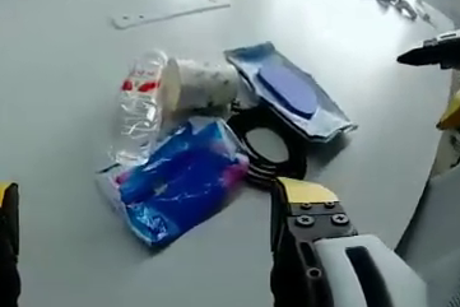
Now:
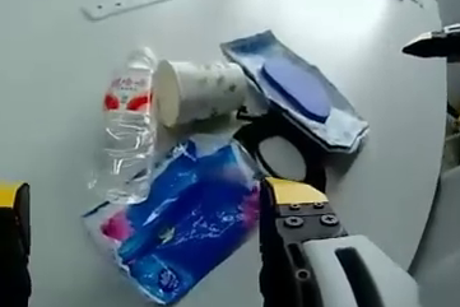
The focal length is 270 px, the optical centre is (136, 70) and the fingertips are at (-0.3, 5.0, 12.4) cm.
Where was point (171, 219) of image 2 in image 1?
[164, 175]
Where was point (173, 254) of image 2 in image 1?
[165, 206]
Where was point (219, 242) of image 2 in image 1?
[203, 202]
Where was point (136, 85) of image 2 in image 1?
[148, 75]
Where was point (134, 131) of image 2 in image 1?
[143, 106]
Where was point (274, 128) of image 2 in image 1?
[263, 120]
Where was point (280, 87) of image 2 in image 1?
[272, 88]
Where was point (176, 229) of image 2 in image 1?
[168, 185]
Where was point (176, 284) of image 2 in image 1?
[163, 229]
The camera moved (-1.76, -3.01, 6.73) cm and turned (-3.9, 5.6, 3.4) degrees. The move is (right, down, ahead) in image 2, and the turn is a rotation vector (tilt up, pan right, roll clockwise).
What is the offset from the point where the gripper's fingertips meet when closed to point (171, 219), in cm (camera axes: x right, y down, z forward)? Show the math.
Match in image 1: (164, 175)
Lens distortion: too large to triangulate
Depth ≈ 17.8 cm
Right of the camera ≈ 2.6 cm
Down from the camera ≈ 11.1 cm
Offset = (right, down, depth) - fingertips = (2.6, 11.1, 17.8) - (-0.3, 5.0, 12.4) = (2.9, 6.1, 5.4) cm
Between the fingers? no
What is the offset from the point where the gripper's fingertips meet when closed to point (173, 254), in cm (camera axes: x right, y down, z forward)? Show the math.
Match in image 1: (165, 206)
Lens distortion: too large to triangulate
Depth ≈ 16.9 cm
Right of the camera ≈ 2.8 cm
Down from the camera ≈ 13.9 cm
Offset = (right, down, depth) - fingertips = (2.8, 13.9, 16.9) - (-0.3, 5.0, 12.4) = (3.1, 8.9, 4.5) cm
Between the fingers? no
